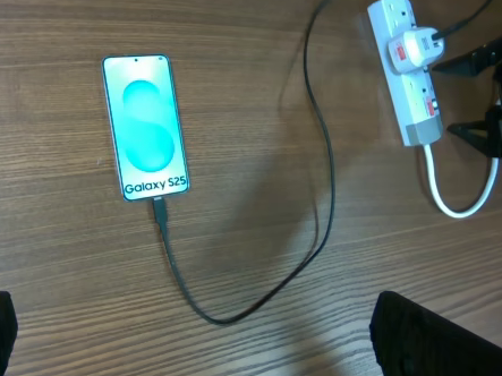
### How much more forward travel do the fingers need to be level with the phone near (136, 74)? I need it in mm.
312 millimeters

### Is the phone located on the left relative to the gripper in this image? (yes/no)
Yes

